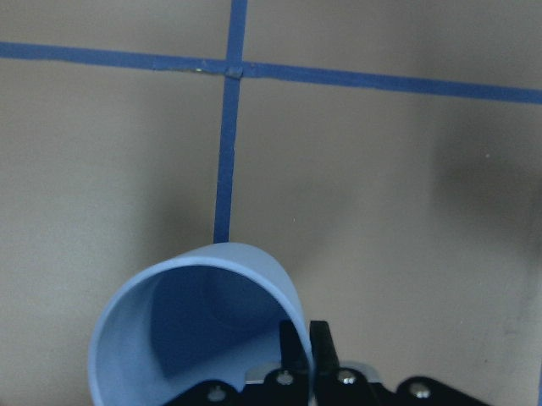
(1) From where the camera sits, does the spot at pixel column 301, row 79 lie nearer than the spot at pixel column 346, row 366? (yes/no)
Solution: No.
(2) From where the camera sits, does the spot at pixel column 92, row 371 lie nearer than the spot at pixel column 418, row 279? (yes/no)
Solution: Yes.
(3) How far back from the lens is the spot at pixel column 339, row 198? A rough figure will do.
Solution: Roughly 0.26 metres.
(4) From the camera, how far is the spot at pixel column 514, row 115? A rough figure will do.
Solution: Roughly 0.27 metres.
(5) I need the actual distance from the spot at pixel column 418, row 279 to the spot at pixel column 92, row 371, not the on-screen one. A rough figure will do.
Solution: Roughly 0.21 metres.
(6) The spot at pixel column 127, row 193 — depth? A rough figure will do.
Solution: Roughly 0.25 metres.
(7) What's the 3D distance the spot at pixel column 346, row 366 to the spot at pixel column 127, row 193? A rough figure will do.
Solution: Roughly 0.18 metres.
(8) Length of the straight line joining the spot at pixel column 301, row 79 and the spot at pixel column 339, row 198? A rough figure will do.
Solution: Roughly 0.08 metres.
